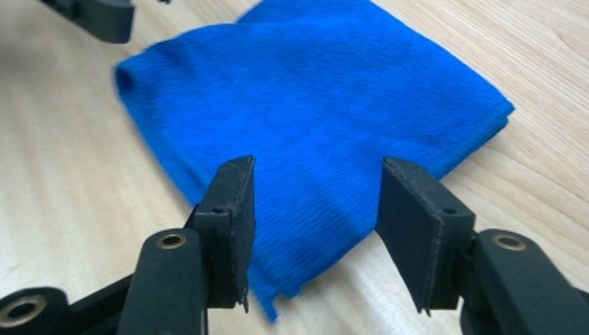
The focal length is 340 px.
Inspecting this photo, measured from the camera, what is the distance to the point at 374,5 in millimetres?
188

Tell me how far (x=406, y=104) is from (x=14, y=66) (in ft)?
0.800

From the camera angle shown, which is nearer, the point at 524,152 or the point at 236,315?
the point at 236,315

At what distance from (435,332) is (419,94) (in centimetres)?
10.5

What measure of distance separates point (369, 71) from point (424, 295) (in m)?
0.125

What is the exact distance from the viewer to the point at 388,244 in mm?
96

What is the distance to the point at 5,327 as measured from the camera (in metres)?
0.049

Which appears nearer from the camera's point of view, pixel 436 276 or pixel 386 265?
pixel 436 276

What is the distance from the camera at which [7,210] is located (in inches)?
6.40

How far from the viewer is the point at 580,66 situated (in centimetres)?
20.3

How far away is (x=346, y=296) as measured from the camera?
14.0 centimetres

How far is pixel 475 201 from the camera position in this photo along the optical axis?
0.526 ft

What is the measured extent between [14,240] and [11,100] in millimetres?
95

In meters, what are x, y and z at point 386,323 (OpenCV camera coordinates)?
(0.036, 0.061, 0.135)

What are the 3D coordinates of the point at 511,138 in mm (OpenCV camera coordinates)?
(113, -15, 178)

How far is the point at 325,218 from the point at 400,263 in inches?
2.29

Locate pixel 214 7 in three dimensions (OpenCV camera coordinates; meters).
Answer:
(-0.057, -0.116, 0.241)

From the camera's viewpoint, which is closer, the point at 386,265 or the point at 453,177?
the point at 386,265

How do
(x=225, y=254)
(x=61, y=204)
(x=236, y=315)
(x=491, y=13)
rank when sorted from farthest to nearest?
(x=491, y=13), (x=61, y=204), (x=236, y=315), (x=225, y=254)

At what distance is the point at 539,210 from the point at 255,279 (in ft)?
0.434

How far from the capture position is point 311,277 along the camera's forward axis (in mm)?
138

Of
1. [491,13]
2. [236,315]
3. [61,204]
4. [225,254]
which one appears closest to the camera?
[225,254]

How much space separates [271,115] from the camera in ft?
0.574
